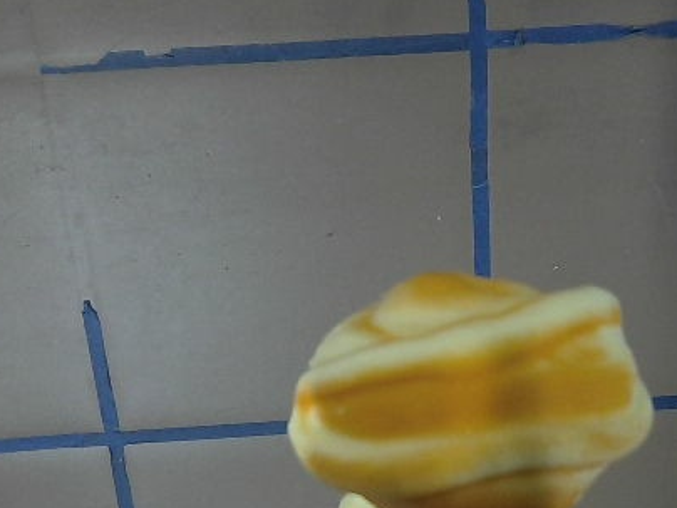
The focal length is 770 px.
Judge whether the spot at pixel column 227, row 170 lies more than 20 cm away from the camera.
yes
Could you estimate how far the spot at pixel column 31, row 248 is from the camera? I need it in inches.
About 19.3 in.
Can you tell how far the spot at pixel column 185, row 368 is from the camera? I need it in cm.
51.0 cm, roughly.
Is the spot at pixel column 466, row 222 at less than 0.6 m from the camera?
yes
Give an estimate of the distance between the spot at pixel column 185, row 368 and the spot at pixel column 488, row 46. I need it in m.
approx 0.276 m
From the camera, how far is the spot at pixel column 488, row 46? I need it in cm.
Roughly 44.3 cm.
